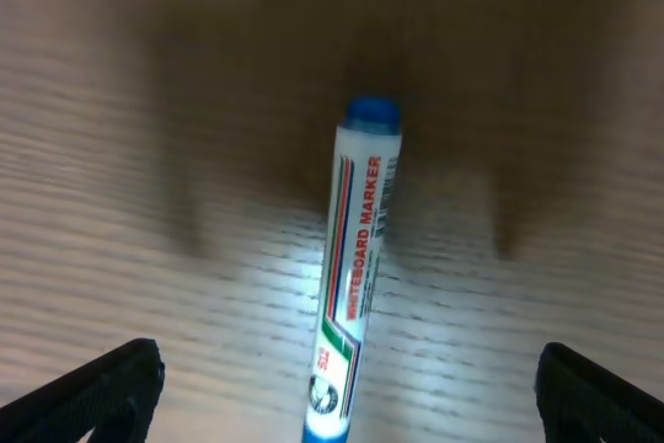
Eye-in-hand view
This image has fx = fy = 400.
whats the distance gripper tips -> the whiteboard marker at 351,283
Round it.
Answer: Distance is 2 cm.
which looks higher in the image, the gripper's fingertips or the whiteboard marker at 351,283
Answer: The whiteboard marker at 351,283 is higher in the image.
